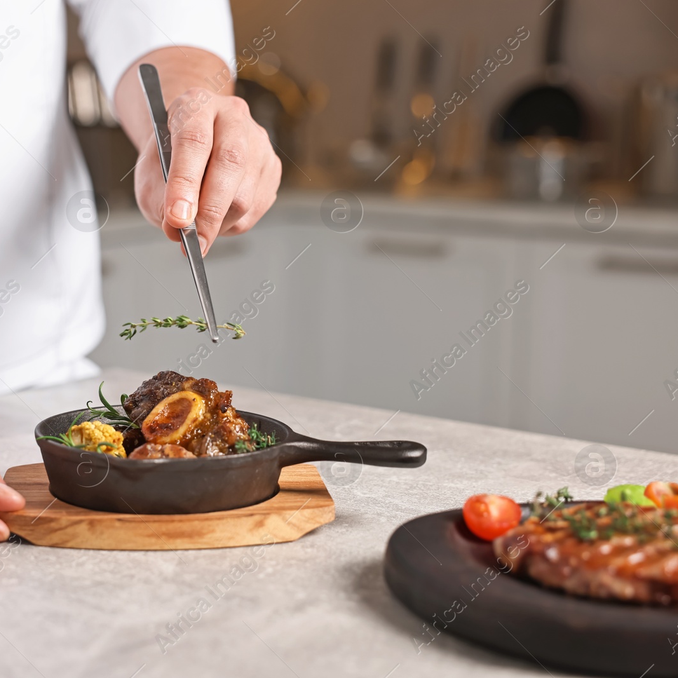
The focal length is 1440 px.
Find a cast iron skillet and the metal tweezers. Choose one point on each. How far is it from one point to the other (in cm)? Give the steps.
Cast iron skillet: pixel (197, 474), depth ≈ 84.4 cm
Metal tweezers: pixel (166, 159), depth ≈ 106.4 cm
Gap across the image ≈ 21.2 cm
Depth gap = 106.4 − 84.4 = 22.0 cm
Total distance = √(gap across the image² + depth gap²) = √(21.2² + 22.0²) = 30.6 cm
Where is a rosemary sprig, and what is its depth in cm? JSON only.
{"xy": [176, 323], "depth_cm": 97.8}
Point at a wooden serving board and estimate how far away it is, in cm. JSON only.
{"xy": [167, 530], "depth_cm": 84.5}
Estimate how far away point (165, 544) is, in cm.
84.6
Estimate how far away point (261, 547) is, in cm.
85.3
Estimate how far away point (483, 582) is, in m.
0.74
